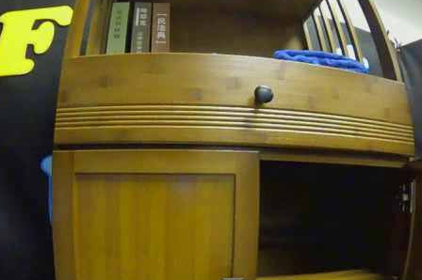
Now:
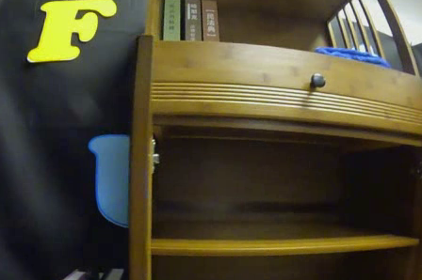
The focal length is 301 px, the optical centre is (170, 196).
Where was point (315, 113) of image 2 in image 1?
[260, 135]
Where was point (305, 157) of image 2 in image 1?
[272, 175]
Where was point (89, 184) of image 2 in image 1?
[43, 205]
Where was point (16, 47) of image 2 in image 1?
out of view
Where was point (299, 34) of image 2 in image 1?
[268, 36]
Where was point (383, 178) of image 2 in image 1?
[358, 202]
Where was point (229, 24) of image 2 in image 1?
[185, 29]
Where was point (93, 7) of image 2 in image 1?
[51, 15]
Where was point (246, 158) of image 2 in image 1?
hidden
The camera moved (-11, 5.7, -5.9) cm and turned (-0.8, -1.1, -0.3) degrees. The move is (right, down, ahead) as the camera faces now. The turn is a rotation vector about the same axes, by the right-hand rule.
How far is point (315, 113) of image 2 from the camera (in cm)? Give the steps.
Match in image 1: (260, 135)
Lens distortion: too large to triangulate
Estimated depth ≈ 43.5 cm
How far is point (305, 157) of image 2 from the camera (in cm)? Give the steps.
Match in image 1: (272, 175)
Lens distortion: too large to triangulate
Estimated depth ≈ 80.1 cm
